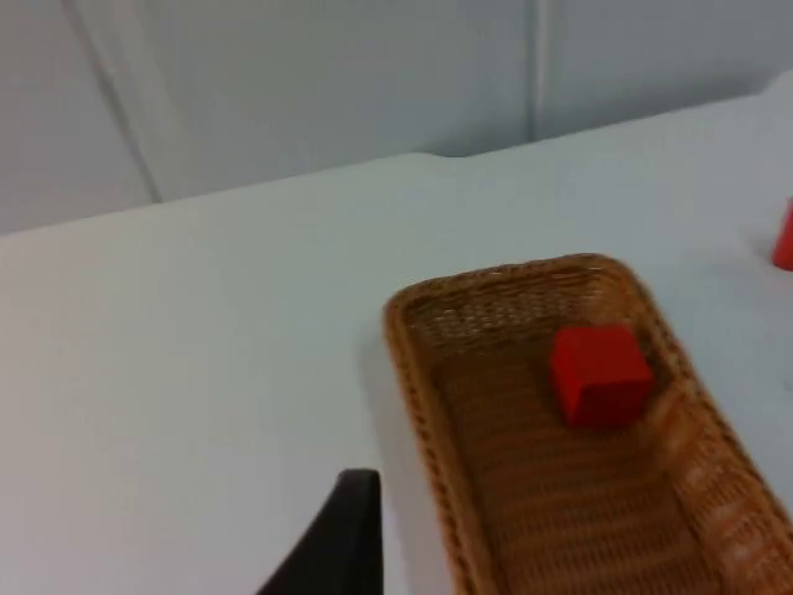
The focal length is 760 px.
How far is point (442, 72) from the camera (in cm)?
75.1
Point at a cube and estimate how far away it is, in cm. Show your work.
Pixel: (599, 374)
Edge pixels: (599, 326), (605, 428)
Size in pixels = sqrt((605 - 599)^2 + (428 - 326)^2) = 102 px
Physical size ≈ 7.0 cm
Depth = focal length * physical size / size in pixels = 760 * 7.0 / 102 = 52.2 cm
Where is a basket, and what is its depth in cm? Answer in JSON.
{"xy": [409, 361], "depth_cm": 51.8}
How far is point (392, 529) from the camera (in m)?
0.499
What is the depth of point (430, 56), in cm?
73.6
